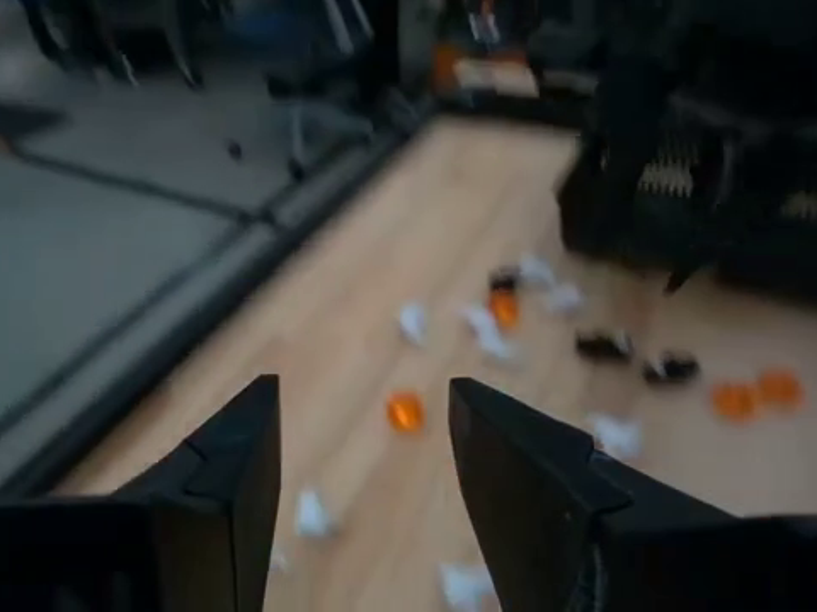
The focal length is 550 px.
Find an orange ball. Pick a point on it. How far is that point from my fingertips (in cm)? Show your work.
Where the fingertips would meet: at (390, 407), depth: about 11.0 cm
Orange ball: at (734, 396), depth: about 32.7 cm
Ahead = object depth - fingertip depth = 32.7 - 11.0 = 21.7 cm
Right of the fingertips: about 22.7 cm
Down from the fingertips: about 3.2 cm
Straight-line distance = sqrt(ahead^2 + right^2 + down^2) = sqrt(21.7^2 + 22.7^2 + 3.2^2) = 31.6 cm
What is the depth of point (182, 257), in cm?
203.7
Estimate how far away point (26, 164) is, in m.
2.800
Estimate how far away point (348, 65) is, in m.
2.658
